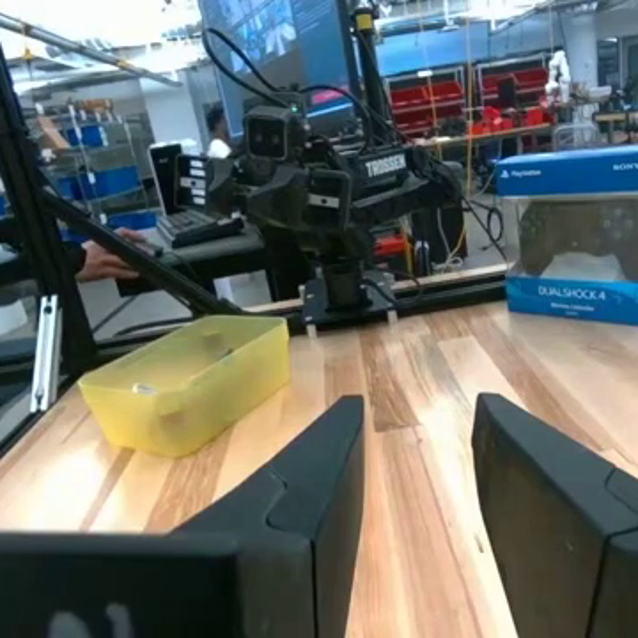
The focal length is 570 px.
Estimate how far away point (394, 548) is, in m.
0.347
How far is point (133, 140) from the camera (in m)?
4.776
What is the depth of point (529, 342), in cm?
60.8
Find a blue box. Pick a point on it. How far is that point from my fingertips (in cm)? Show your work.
Where the fingertips would meet: pixel (420, 419), depth ≈ 10.9 cm
Blue box: pixel (589, 266), depth ≈ 63.7 cm
Forward = object depth - fingertip depth = 63.7 - 10.9 = 52.8 cm
Right of the fingertips ≈ 24.0 cm
Down from the fingertips ≈ -8.0 cm
Straight-line distance = √(forward² + right² + down²) = √(52.8² + 24.0² + (-8.0)²) = 58.5 cm
